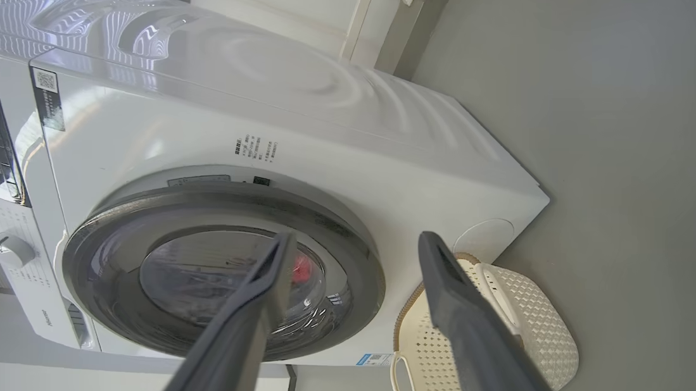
(1) The point at [380, 161] is how far from the camera?
Solution: ~396 millimetres
(2) From where this photo was taken, how far away is the point at [541, 107]?
Solution: ~578 millimetres
(3) Along the viewing direction, how far away is the point at [348, 231]?
Solution: ~401 millimetres
(4) How far from the camera would you say the point at [336, 90] is?
Solution: ~521 millimetres
(5) hey which is further back, the point at [565, 210] or the point at [643, 309]
Solution: the point at [565, 210]
